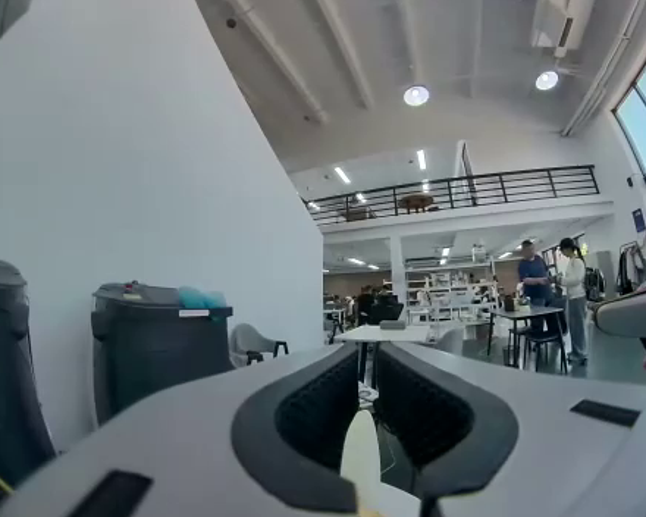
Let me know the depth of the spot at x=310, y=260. Maybe 3.206 m.
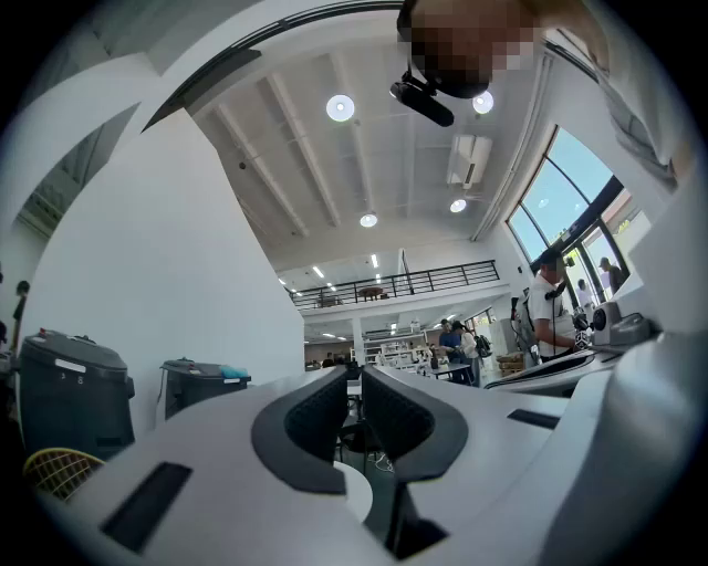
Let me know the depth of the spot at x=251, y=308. Maybe 2.141 m.
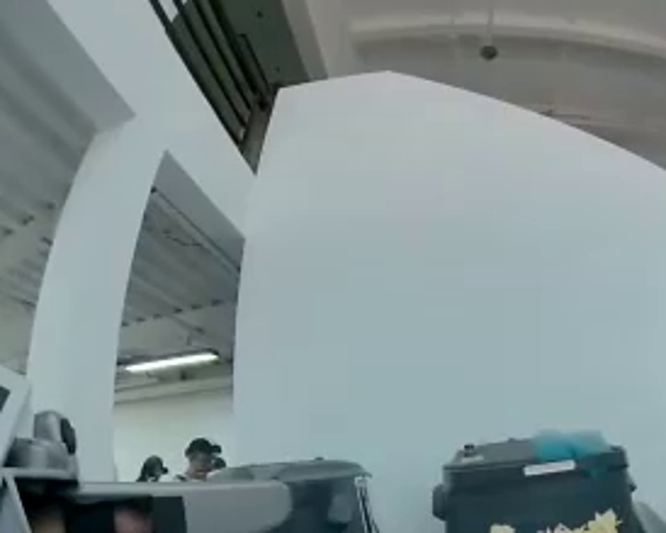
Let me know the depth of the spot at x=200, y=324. Maybe 3.766 m.
